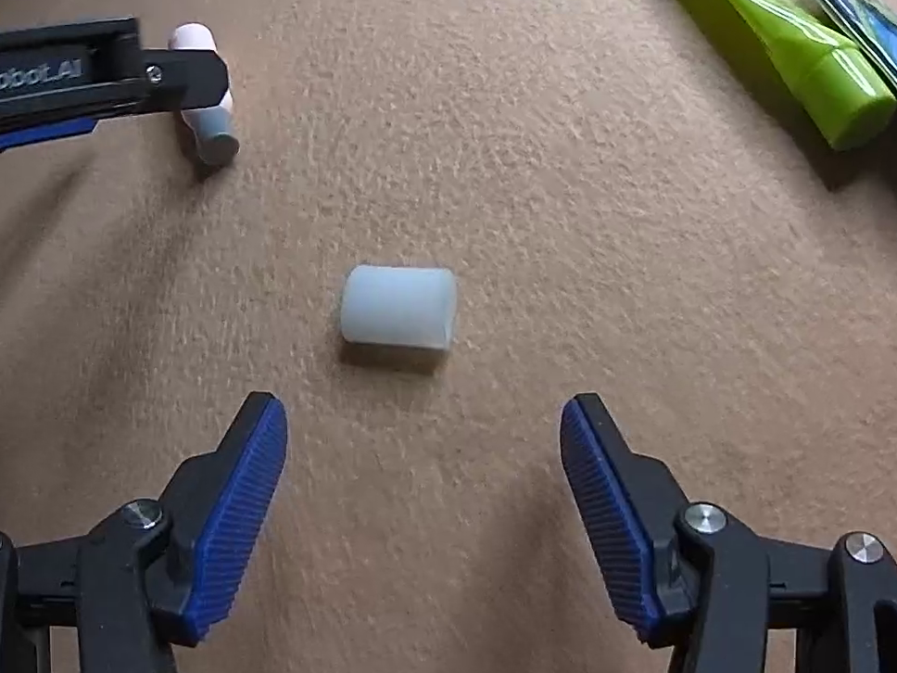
**A hand reaching in from which edge of the photo is more likely to knock the green tube, left or right?**
right

**Which is horizontally closer to the left edge of the image, the green tube or the bottle at column 209, row 129?**
the bottle

**If this photo were flipped horizontally, which side of the bottle at column 209, row 129 would the white translucent cap at column 397, row 317 appear on, right or left?**
left

